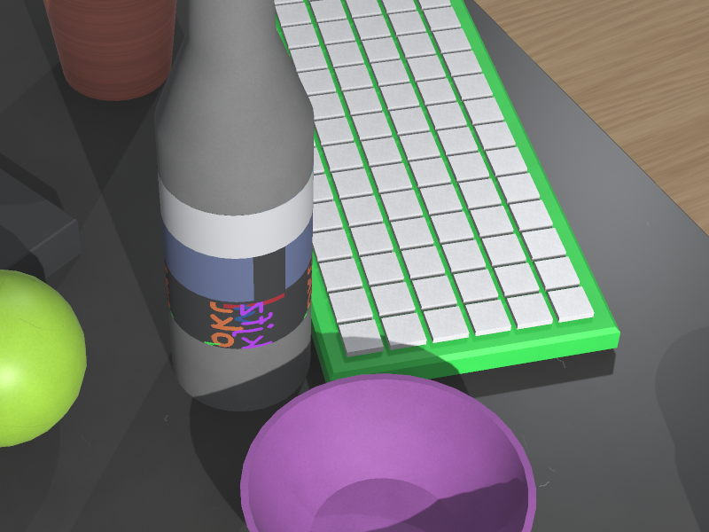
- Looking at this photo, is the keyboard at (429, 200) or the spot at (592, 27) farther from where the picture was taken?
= spot at (592, 27)
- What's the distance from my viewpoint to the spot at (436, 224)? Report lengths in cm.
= 74.9
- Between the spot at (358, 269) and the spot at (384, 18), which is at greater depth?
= spot at (384, 18)
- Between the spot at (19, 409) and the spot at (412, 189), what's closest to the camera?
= spot at (19, 409)
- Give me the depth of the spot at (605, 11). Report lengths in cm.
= 197.3
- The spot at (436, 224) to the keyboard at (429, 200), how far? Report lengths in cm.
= 1.6
